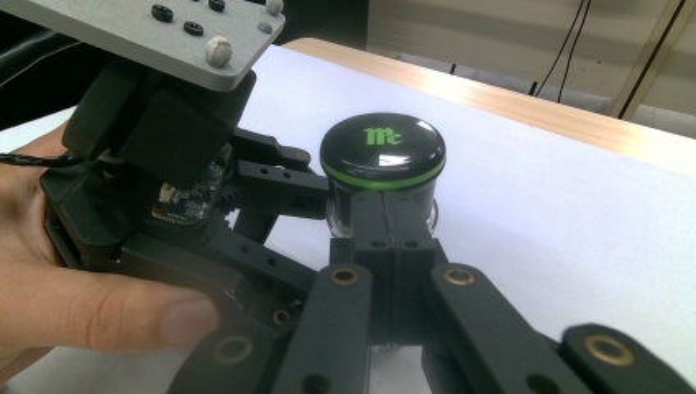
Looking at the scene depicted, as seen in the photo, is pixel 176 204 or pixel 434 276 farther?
pixel 176 204

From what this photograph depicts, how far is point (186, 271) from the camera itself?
3.84 inches

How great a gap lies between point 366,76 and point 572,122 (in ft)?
0.721

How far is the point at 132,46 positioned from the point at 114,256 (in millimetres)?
57

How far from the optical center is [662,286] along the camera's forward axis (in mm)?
193

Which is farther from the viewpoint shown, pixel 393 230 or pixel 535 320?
pixel 535 320

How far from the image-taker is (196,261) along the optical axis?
10.1 cm

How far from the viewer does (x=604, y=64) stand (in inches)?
47.07

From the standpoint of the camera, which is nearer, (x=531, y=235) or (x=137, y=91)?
(x=137, y=91)

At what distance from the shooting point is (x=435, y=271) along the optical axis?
7.2 centimetres

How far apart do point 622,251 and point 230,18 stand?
24.1 centimetres

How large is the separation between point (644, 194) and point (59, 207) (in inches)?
12.66

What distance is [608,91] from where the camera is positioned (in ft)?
4.048

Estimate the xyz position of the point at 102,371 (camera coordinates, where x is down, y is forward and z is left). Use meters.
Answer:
(0.084, 0.170, 0.118)

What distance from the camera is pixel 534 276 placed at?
0.201 metres

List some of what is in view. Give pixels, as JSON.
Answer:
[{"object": "black lid", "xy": [381, 148]}]

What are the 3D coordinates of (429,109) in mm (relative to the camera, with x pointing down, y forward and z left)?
(-84, 345, -79)

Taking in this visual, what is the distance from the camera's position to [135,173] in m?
0.106
